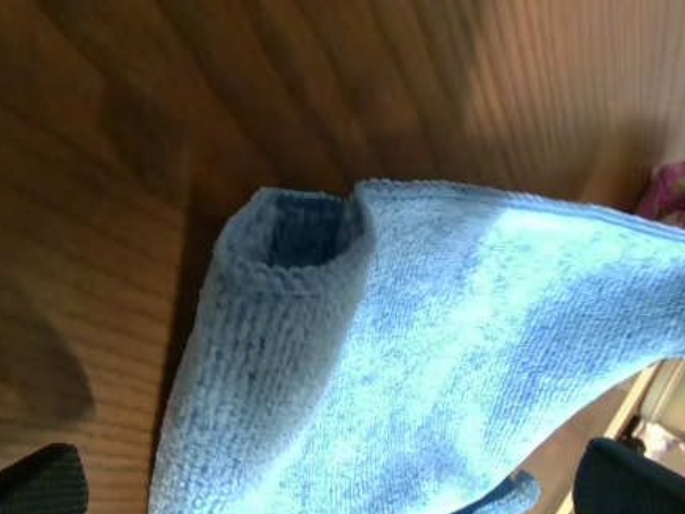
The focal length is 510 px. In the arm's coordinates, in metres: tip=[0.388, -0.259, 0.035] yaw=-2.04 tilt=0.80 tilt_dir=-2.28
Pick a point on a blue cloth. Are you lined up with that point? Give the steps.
Blue cloth: at (427, 312)
Going straight down, the gripper lands at: (220, 381)
Gap right in the image ~ 0.079 m
Gap up in the image ~ -0.024 m (measured in the arm's xy plane; from this camera angle, the point appears above the landing spot)
Image right, in the arm's axes = (cos(yaw), sin(yaw)) = (cos(-2.04), sin(-2.04)) = (-0.452, -0.892)
Image up, in the arm's axes = (-sin(yaw), cos(yaw)) = (0.892, -0.452)
Move = gap right * image right + gap up * image up = 0.079 * (-0.452, -0.892) + (-0.024) * (0.892, -0.452) = (-0.057, -0.060) m
Goal = tip + move = (0.388, -0.259) + (-0.057, -0.060) = (0.331, -0.319) m
Distance to move = sqrt((-0.057)**2 + (-0.060)**2) = 0.083 m
Lined up (within 0.02 m)? 0.083 >= 0.02, so no
